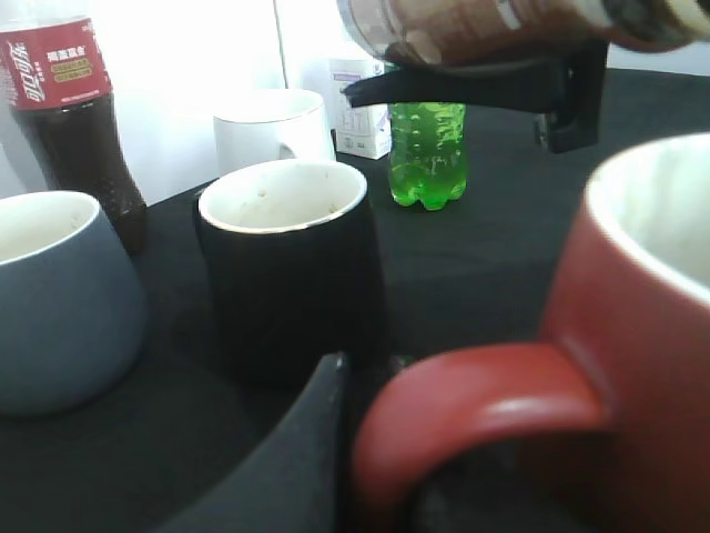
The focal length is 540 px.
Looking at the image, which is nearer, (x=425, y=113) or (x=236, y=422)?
(x=236, y=422)

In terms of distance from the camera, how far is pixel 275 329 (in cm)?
24.0

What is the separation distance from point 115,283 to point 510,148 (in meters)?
0.362

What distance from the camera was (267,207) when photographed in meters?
0.295

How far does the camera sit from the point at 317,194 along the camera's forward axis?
29.3 centimetres

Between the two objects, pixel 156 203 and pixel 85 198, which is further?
pixel 156 203

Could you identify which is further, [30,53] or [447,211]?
[447,211]

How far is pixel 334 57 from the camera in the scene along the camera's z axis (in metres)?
0.506

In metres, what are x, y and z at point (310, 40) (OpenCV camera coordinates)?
(-0.046, -0.210, 0.554)

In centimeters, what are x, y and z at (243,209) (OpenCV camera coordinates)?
(-5.9, -2.0, 28.6)

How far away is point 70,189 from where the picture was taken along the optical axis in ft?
1.160

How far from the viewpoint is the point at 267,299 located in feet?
0.772

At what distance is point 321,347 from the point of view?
0.245 m

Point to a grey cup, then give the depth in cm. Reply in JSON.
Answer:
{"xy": [56, 301], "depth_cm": 23.4}

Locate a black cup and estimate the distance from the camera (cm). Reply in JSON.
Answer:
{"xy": [294, 268], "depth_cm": 23.0}

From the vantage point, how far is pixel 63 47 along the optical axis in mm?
316

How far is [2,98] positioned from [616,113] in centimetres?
52.5

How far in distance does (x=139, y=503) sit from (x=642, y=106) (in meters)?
0.567

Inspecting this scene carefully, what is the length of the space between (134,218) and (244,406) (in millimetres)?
189
